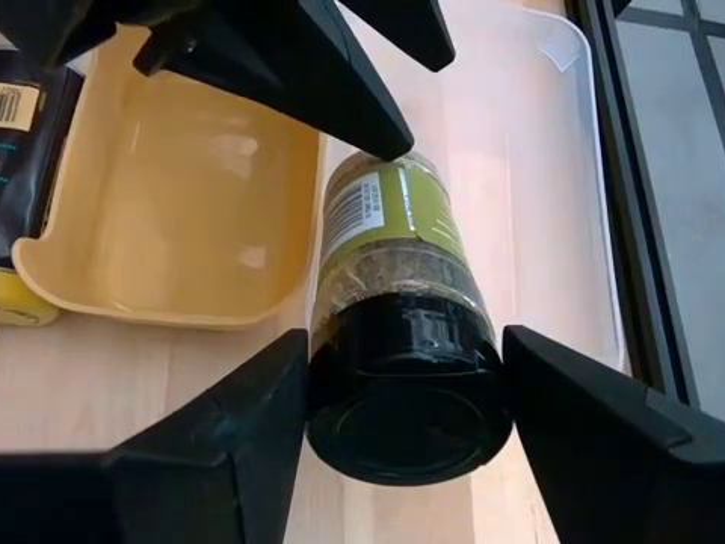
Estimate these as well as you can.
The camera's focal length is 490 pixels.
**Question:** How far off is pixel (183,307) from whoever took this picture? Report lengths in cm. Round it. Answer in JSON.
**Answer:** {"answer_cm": 23}

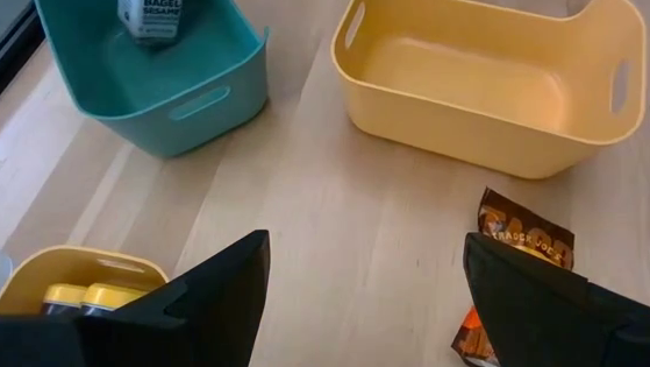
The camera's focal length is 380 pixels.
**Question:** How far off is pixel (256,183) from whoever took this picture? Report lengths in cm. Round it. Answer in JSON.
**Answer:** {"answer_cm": 31}

